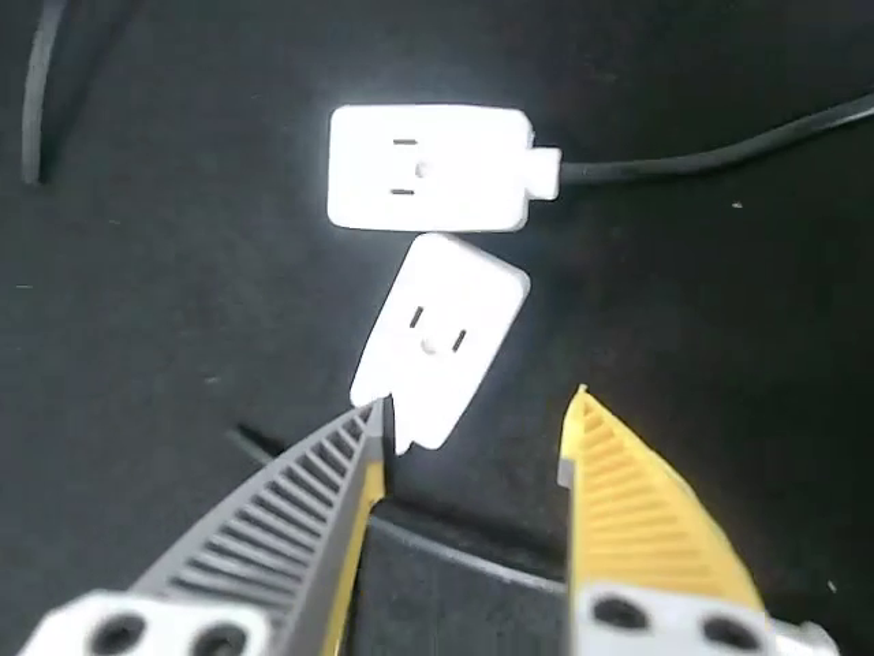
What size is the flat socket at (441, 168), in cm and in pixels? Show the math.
Real span ≈ 5.9 cm
Edge pixels: (328, 168), (560, 168)
Span in pixels = 560 - 328 = 232 px
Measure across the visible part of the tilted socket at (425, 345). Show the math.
Real span ≈ 3.1 cm
Edge pixels: (376, 320), (485, 375)
Span in pixels = √((485 - 376)² + (375 - 320)²) = 122 px
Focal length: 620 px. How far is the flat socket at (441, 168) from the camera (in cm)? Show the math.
Depth = focal length × real span / span in pixels = 620 × 5.9 / 232 = 15.8 cm
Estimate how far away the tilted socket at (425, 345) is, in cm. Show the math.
Depth = focal length × real span / span in pixels = 620 × 3.1 / 122 = 15.8 cm
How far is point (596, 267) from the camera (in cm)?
16.3
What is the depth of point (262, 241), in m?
0.187
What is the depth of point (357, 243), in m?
0.180
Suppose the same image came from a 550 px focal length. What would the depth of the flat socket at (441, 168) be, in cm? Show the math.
Depth = focal length × real span / span in pixels = 550 × 5.9 / 232 = 14.0 cm
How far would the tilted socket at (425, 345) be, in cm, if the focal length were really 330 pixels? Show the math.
Depth = focal length × real span / span in pixels = 330 × 3.1 / 122 = 8.4 cm
